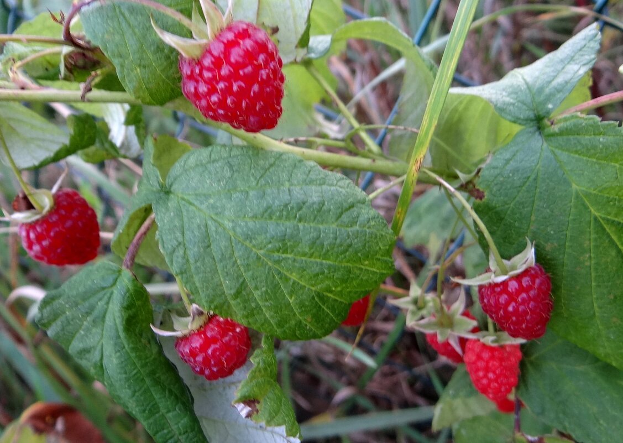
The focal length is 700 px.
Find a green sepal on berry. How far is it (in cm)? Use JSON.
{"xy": [510, 266], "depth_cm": 16.2}
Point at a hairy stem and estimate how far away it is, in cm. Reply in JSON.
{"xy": [137, 241], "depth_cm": 17.0}
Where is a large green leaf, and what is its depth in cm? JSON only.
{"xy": [268, 237], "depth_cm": 14.7}
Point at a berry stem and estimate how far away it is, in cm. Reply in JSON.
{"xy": [474, 218], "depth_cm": 16.0}
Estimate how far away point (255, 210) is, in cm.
14.8
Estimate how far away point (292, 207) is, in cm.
14.8
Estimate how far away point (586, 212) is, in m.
0.154
